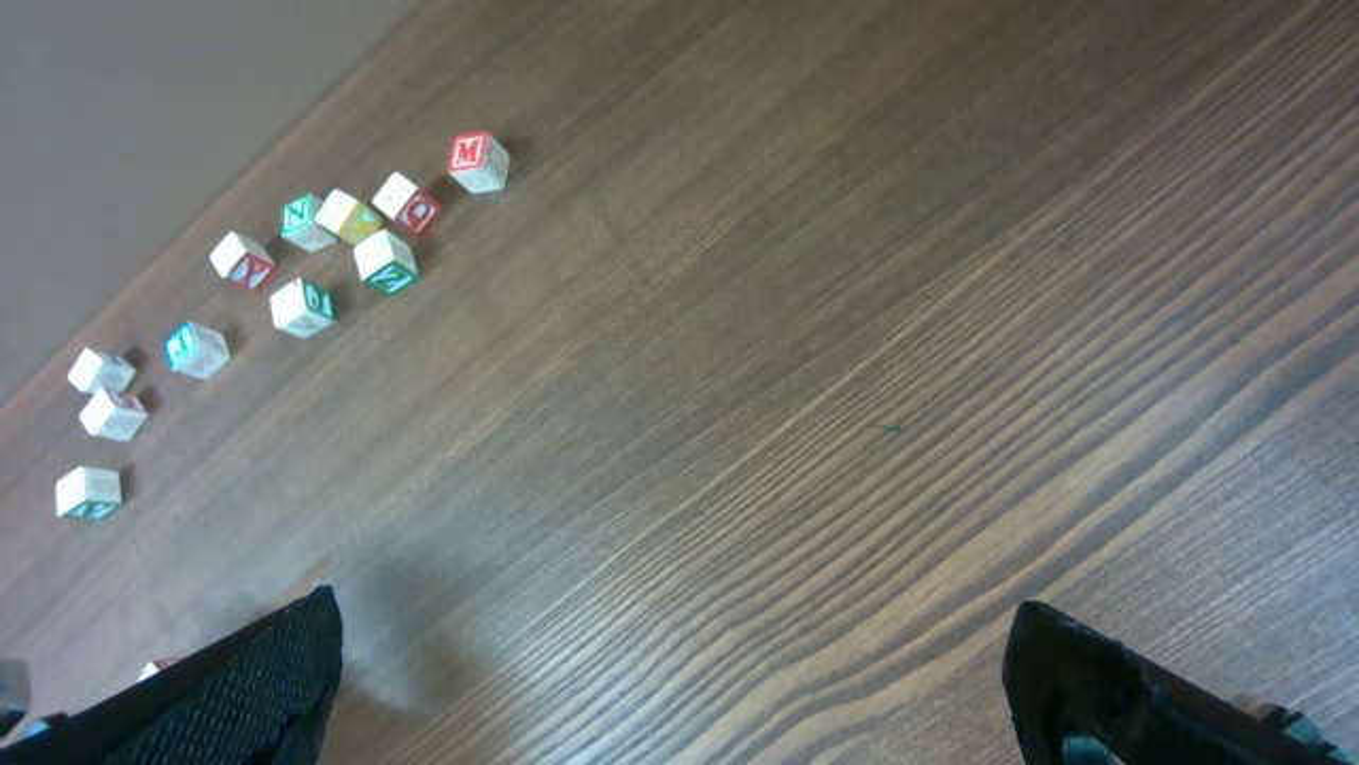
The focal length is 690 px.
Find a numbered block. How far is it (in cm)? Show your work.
Location: (478, 158)
Endpoints: (478, 132), (478, 192)
Size in pixels = 192 − 132 = 60 px
Physical size ≈ 4.1 cm
Distance from the camera = focal length × physical size ÷ size in pixels = 690 × 4.1 ÷ 60 = 47.1 cm
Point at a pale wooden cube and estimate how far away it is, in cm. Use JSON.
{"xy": [100, 370], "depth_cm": 56.3}
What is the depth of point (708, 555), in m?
0.382
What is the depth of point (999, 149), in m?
0.393
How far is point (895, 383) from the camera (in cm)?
37.5
